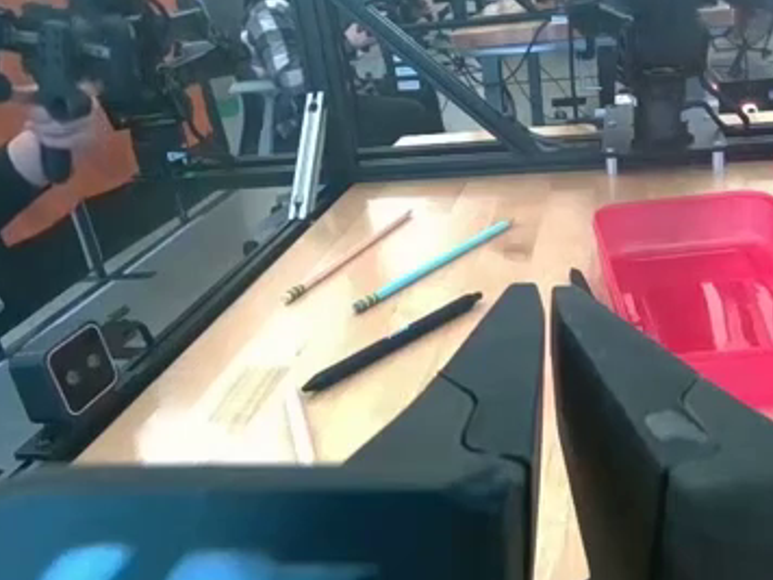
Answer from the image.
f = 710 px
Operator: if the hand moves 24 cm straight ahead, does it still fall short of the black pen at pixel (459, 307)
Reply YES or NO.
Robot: YES
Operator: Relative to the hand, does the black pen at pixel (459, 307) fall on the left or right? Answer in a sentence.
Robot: I'd say left.
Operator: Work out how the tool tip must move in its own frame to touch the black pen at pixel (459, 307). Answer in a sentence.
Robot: You'd move 2.9 cm to the left, 18.3 cm down and 34.0 cm forward.
